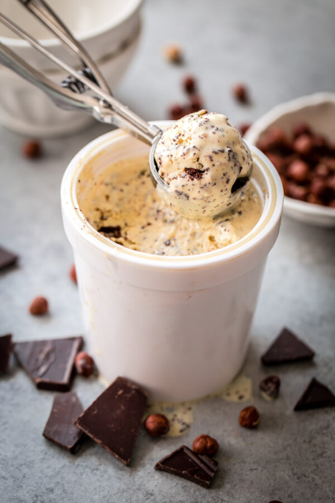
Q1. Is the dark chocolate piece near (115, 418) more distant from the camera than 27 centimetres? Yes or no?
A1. yes

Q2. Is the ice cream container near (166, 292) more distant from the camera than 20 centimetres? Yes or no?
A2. yes

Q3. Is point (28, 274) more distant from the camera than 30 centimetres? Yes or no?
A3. yes

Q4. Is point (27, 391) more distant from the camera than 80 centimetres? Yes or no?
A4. no

